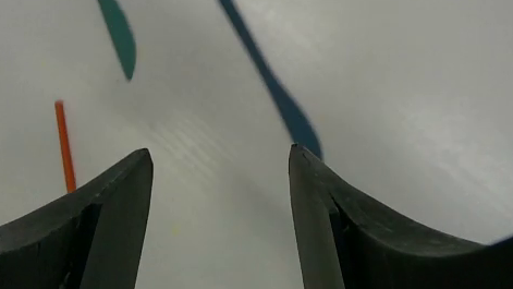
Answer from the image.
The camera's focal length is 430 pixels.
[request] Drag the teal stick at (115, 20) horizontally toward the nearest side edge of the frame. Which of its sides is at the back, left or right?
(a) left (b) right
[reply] (b) right
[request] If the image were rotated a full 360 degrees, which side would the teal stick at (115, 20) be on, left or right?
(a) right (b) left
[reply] (b) left
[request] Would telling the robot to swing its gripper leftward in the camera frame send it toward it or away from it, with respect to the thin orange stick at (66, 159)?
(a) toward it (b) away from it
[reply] (a) toward it
